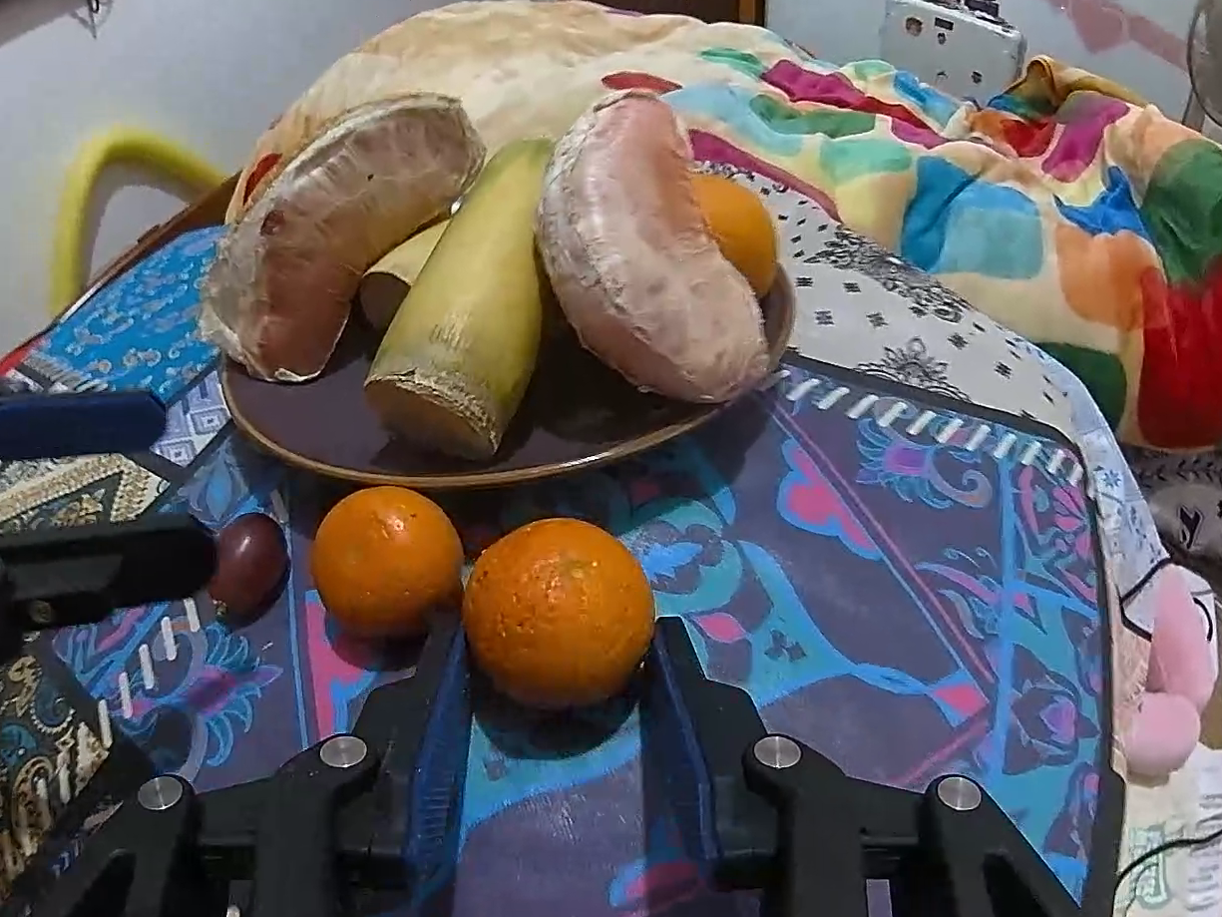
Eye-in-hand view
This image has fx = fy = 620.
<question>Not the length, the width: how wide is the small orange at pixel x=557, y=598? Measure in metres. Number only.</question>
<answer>0.034</answer>
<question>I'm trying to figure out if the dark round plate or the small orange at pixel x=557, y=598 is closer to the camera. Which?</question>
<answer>small orange</answer>
